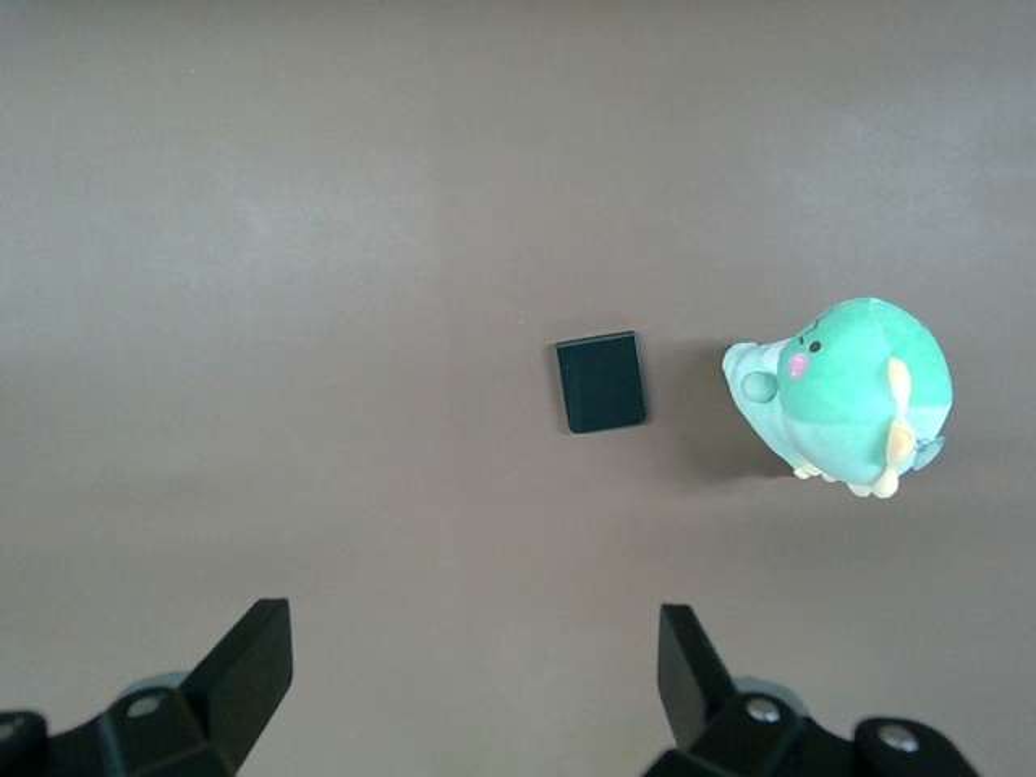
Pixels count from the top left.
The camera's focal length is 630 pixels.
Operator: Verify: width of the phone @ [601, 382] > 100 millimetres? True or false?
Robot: False.
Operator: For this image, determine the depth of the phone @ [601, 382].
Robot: 0.571 metres.
